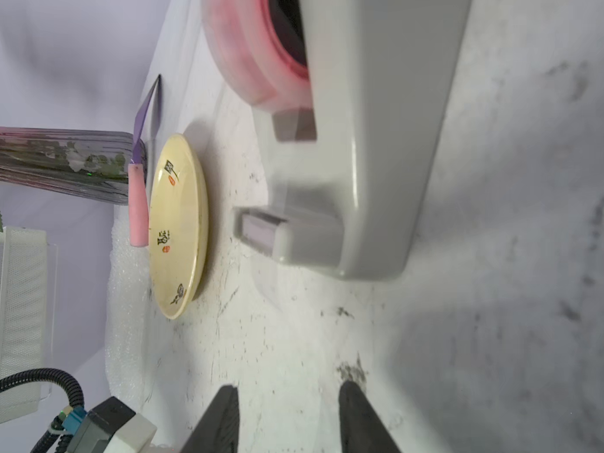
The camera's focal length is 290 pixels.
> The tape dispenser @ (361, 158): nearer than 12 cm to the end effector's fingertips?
yes
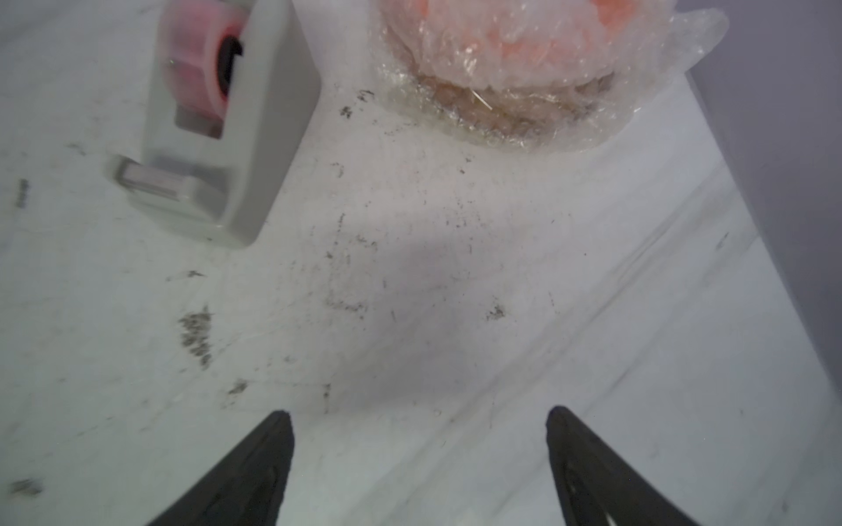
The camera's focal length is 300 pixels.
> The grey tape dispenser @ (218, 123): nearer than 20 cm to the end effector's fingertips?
yes
